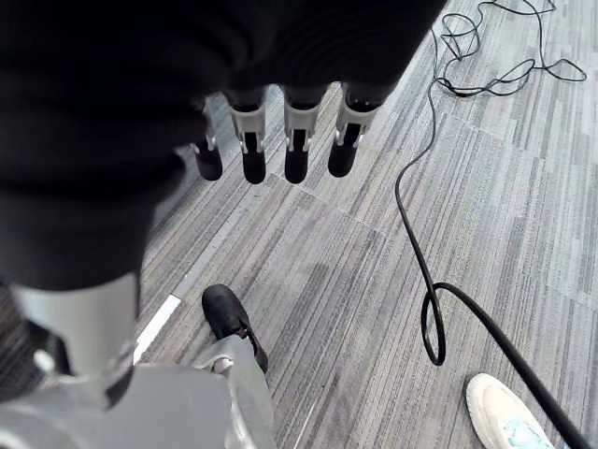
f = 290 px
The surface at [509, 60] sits 36.8 in from the camera.
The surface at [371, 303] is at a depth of 23.7 in.
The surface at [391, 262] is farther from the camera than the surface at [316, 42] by 22.7 in.
